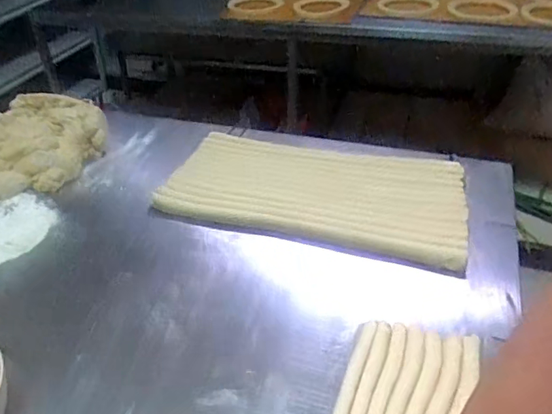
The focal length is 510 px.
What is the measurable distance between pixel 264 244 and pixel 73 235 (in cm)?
30.1

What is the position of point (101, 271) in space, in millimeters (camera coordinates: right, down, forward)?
(-248, 92, 698)

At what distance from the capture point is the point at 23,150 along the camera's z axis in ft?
2.900

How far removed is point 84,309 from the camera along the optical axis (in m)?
0.652

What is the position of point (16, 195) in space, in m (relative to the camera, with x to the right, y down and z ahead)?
(-0.462, -0.020, 0.865)

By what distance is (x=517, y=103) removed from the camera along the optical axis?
0.665m

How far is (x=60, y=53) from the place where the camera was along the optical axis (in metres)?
2.246

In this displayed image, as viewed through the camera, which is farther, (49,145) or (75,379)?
(49,145)

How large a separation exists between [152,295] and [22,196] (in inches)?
14.58

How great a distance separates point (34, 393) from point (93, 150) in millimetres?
496

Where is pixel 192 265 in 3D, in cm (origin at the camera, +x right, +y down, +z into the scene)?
(-12.2, 8.5, 72.6)

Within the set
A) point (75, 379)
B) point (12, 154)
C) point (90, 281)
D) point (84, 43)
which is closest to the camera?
point (75, 379)

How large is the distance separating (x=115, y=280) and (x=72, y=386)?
15.2 centimetres

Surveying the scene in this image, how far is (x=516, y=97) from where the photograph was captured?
2.170ft

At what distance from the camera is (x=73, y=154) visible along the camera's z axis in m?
0.913

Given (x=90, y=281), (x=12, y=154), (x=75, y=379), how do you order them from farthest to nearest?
(x=12, y=154) → (x=90, y=281) → (x=75, y=379)

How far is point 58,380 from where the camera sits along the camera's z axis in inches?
22.99

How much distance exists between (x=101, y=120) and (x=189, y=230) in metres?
0.382

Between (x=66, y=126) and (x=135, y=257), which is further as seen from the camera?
(x=66, y=126)

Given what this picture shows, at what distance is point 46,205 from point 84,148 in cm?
13.3

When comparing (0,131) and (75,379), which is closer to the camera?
(75,379)

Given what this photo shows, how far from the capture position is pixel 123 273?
69.4cm

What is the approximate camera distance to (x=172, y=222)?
2.486 ft
